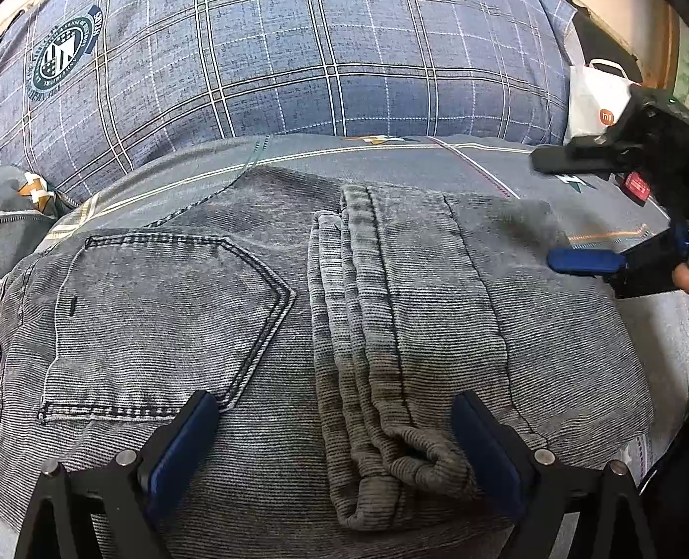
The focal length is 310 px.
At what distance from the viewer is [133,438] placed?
0.277 ft

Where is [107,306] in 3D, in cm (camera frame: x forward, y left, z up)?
(11.7, 11.7, -1.0)

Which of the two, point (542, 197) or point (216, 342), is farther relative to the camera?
point (542, 197)

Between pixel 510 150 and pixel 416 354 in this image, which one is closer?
pixel 416 354

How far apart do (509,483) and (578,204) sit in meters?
0.32

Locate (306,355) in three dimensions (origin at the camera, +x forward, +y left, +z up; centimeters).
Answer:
(12.4, 1.6, -3.2)

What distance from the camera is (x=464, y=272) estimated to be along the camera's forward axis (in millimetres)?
146

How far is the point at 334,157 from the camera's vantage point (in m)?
0.31

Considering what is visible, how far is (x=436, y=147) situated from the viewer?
35.2 cm

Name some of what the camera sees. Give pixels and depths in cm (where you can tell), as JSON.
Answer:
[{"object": "large blue plaid pillow", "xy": [285, 54], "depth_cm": 33.3}, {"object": "grey patterned bedsheet", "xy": [433, 153], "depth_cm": 32.4}, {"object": "white paper bag", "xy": [596, 104]}]

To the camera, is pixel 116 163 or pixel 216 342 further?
pixel 116 163

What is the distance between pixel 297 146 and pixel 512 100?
1.375 ft

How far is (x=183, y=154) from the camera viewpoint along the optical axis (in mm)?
345

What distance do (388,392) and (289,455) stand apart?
4.4 cm

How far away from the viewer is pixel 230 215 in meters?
0.19

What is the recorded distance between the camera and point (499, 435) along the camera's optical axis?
75 millimetres

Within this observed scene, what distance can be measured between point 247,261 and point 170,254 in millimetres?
47

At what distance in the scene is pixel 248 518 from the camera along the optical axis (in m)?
0.08
